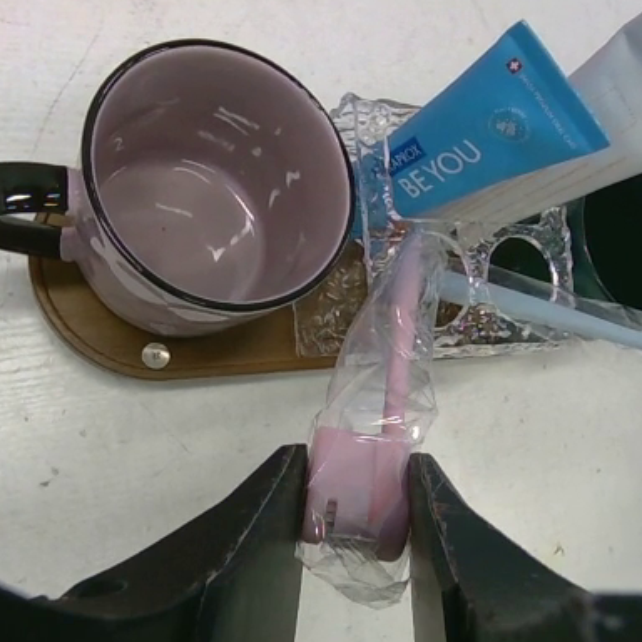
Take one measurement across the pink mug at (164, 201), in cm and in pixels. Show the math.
Physical size ≈ 7.7 cm
Edge pixels: (94, 99), (245, 318)
Size in pixels = √((245 - 94)² + (318 - 99)²) = 266 px
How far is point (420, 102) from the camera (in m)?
0.39
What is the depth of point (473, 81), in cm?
20.3
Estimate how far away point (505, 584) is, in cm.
7.6
